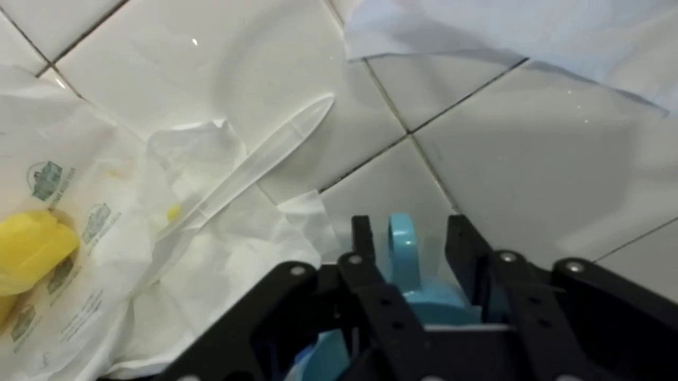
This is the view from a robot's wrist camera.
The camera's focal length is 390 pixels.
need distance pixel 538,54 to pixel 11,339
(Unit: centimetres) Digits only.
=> 28.6
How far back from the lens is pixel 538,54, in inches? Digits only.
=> 5.9
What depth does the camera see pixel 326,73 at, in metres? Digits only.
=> 0.167
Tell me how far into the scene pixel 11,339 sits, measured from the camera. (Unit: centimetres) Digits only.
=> 20.4
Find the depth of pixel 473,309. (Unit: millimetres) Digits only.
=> 164
